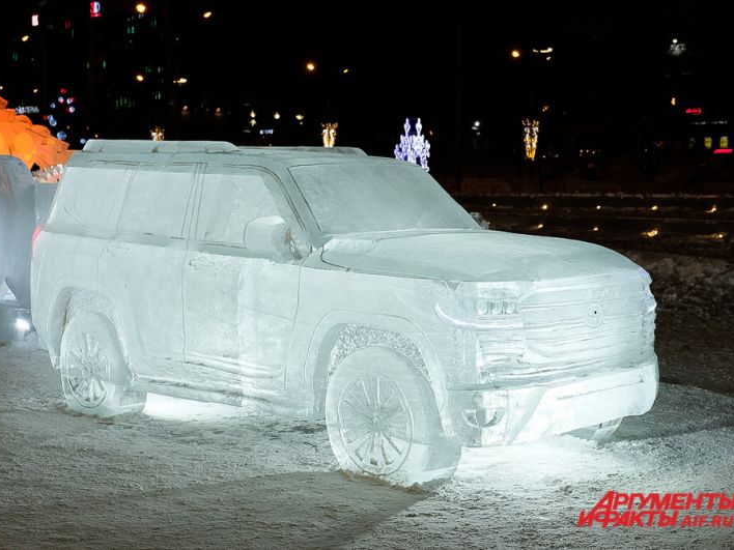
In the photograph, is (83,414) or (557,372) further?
(83,414)

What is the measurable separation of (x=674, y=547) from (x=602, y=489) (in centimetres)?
99

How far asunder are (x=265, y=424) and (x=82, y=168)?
243 cm

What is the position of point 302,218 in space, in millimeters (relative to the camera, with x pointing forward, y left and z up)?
(7070, 407, 358)

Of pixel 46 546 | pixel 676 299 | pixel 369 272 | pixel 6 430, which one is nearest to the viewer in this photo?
pixel 46 546

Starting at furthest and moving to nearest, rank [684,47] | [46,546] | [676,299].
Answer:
[684,47] → [676,299] → [46,546]

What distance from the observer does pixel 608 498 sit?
6243mm

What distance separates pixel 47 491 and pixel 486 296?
2.73 meters

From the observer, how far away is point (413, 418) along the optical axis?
6.23m

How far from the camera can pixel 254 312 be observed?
23.2ft

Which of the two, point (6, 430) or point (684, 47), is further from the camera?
point (684, 47)

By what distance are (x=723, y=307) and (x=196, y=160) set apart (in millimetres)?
8649

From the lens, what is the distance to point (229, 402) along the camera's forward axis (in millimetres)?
7287

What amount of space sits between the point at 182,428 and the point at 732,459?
12.2 feet

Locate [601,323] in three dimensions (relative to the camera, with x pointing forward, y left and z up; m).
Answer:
(6.54, -1.36, -0.28)

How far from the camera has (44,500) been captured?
20.4ft

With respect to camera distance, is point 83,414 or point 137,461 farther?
point 83,414

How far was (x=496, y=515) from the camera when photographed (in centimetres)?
595

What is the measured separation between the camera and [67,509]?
6.05 m

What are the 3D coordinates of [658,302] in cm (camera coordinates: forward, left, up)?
(1459, -377, -36)

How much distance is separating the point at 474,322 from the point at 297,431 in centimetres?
233

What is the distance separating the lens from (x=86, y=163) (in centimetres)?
857

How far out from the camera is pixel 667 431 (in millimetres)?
7865
